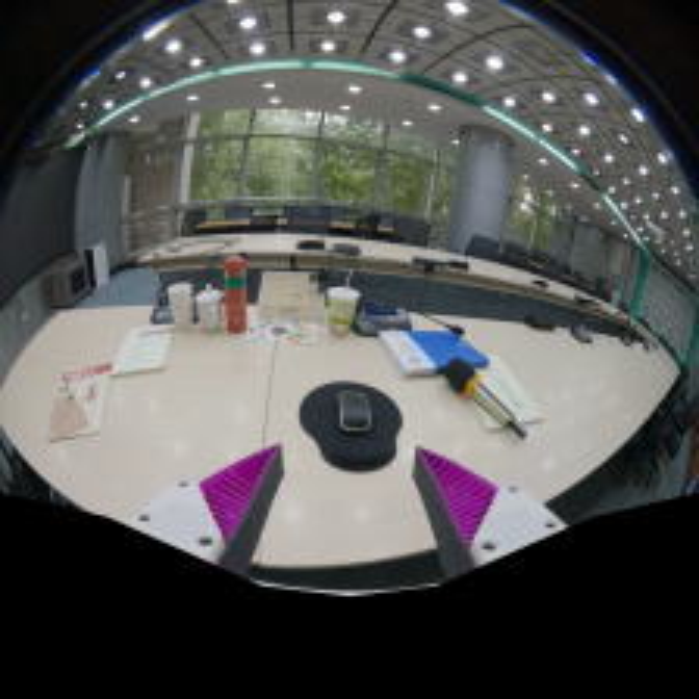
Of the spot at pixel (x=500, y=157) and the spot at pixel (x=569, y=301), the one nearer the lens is the spot at pixel (x=569, y=301).
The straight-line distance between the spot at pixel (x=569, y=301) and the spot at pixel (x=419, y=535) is 3.26 m.
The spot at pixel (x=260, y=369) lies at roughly 0.64 m from the camera.
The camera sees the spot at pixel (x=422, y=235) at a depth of 3.20 m.
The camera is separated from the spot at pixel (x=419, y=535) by 0.33 m.
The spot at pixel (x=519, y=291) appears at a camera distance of 2.18 m.
